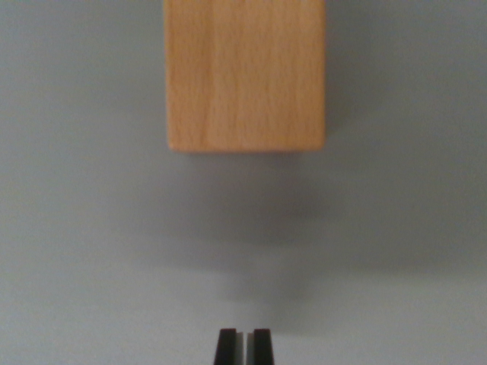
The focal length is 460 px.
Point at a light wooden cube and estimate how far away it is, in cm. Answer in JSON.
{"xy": [245, 72], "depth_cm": 12.7}
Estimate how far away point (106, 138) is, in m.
0.169
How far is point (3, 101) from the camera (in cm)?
16.7
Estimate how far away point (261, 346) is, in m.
0.133
